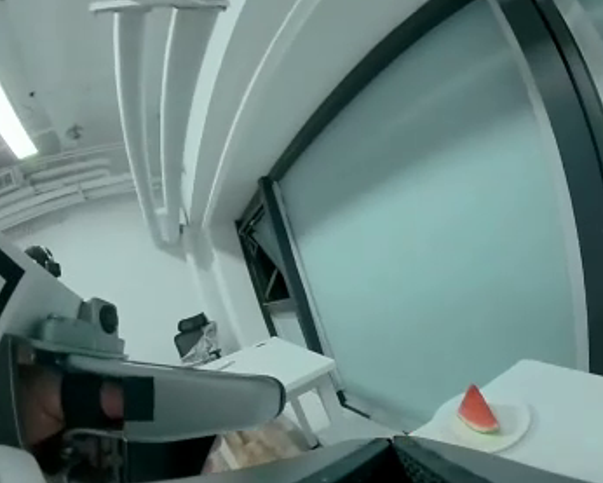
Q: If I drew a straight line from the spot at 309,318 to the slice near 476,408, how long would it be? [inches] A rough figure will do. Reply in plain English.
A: Straight-line distance, the spot at 309,318 to the slice near 476,408: 60 in.
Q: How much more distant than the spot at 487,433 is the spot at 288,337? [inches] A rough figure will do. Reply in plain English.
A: Compared with the spot at 487,433, the spot at 288,337 is farther from the lens by 81 in.
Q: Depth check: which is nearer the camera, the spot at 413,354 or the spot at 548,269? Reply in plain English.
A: For the spot at 413,354 versus the spot at 548,269, closer to the camera is the spot at 548,269.
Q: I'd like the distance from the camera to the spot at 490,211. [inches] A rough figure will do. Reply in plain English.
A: The photo places the spot at 490,211 at a depth of 25 in.
